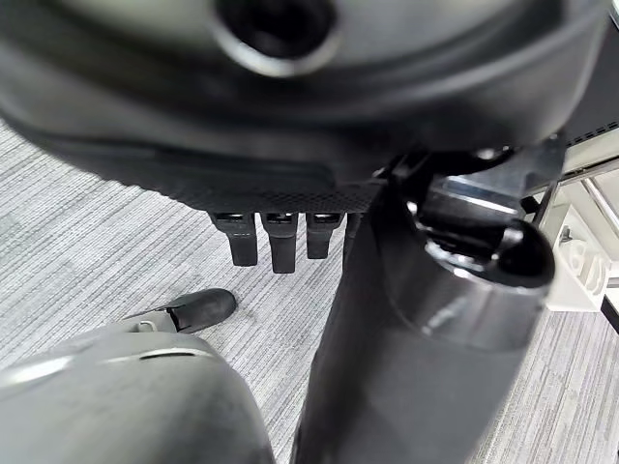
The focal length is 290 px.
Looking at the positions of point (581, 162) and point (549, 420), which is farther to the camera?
point (549, 420)

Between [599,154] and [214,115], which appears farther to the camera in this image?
[599,154]

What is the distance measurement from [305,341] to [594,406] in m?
1.186

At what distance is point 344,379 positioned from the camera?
0.070 meters

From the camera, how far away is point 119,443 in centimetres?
10.5

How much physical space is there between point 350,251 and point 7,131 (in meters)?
0.720

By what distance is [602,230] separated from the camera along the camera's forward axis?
0.845 m

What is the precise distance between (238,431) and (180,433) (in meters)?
0.028

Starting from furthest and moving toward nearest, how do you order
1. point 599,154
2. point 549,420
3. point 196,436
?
point 549,420
point 599,154
point 196,436

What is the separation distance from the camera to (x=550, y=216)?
88.2 cm

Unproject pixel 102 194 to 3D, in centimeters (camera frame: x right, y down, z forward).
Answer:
(-40.7, -9.3, 53.5)

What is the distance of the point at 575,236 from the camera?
88.3cm

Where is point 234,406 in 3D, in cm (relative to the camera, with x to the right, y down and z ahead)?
(-4.6, 8.2, 14.9)

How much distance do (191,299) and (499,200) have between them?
1.917 ft

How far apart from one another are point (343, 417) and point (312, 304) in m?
0.612

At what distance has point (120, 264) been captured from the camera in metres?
0.532

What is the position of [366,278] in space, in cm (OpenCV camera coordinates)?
(0.9, 0.7, 6.4)

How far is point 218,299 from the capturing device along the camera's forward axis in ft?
1.891

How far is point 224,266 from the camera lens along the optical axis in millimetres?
606

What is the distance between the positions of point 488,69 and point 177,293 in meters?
0.612

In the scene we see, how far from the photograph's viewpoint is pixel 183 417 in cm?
12.6

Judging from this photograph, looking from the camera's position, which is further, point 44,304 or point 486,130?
point 44,304

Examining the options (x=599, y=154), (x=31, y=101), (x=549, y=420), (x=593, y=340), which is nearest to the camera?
(x=31, y=101)
